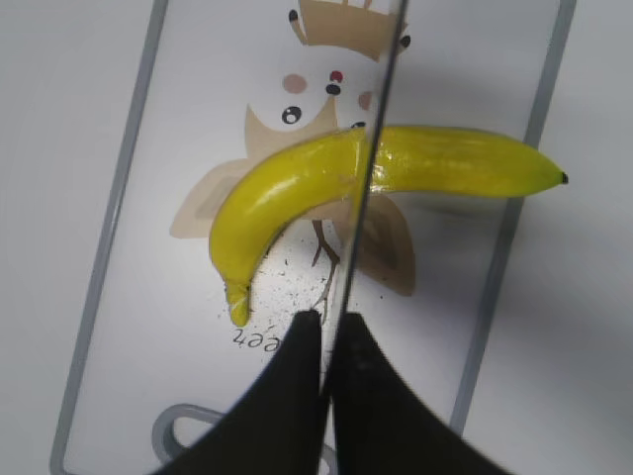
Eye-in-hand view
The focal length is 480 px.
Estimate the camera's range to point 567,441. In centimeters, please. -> 27.5cm
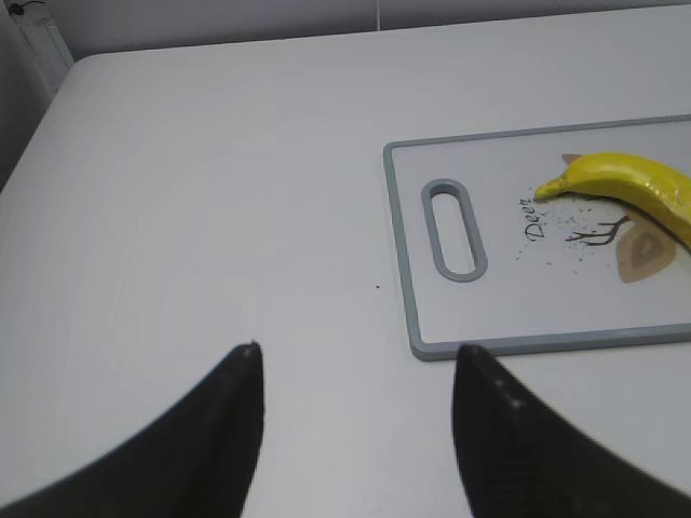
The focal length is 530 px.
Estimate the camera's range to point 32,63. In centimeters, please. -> 63.8cm
